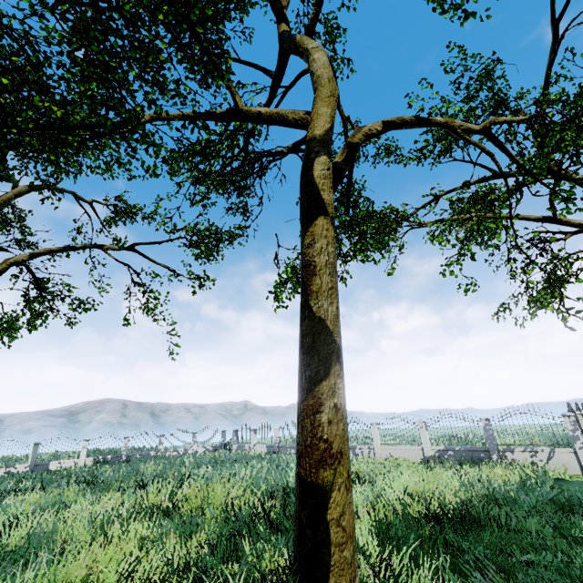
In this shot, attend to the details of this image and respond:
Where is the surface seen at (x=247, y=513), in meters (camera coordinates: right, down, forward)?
(-1.23, 6.18, 8.12)

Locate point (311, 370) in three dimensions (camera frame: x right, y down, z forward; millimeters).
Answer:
(341, 1310, 4848)

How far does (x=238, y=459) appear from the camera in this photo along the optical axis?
2298 cm

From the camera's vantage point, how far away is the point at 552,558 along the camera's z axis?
535cm

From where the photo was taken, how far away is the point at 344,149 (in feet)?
24.5

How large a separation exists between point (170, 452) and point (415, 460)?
815 inches

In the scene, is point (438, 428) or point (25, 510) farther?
point (438, 428)

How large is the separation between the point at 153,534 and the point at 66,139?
50.3ft

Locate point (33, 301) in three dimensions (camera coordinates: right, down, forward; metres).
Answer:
(-18.81, 0.76, 21.23)

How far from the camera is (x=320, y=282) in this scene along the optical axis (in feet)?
17.4

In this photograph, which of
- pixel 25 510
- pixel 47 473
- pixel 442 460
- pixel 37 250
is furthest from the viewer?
pixel 47 473

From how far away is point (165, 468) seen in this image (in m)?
17.3

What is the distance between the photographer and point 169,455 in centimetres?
2494

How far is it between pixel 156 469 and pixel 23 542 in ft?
37.1

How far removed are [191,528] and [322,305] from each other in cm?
641

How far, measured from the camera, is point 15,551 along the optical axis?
6.66 metres

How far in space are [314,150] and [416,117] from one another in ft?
15.5

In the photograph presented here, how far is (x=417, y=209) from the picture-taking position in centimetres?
3173

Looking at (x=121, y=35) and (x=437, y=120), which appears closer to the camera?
(x=121, y=35)

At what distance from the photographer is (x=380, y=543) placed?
19.9 ft

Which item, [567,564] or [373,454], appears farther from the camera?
[373,454]

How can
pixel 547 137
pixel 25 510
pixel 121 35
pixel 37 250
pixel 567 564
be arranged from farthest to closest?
pixel 37 250 > pixel 547 137 > pixel 25 510 > pixel 121 35 > pixel 567 564

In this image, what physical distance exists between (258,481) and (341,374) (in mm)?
8325
